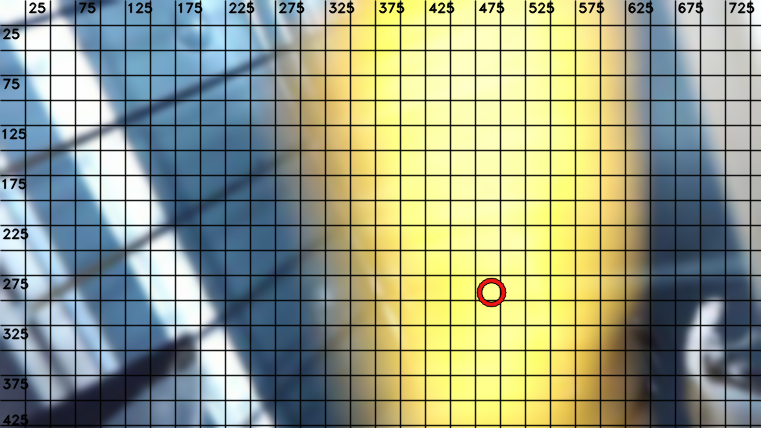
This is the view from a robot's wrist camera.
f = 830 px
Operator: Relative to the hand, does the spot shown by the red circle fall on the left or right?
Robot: Right, judging by the image.
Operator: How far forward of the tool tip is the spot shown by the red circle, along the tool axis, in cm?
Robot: 10.1 cm ahead.
